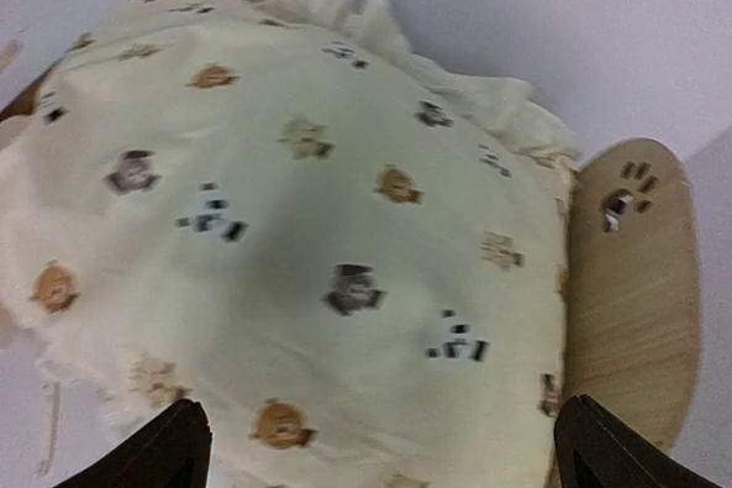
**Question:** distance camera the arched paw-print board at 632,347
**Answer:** 244 mm

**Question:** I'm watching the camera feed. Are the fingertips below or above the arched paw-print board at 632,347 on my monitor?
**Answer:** below

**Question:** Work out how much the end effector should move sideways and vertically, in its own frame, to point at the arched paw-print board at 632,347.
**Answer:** 168 mm to the right, then 102 mm down

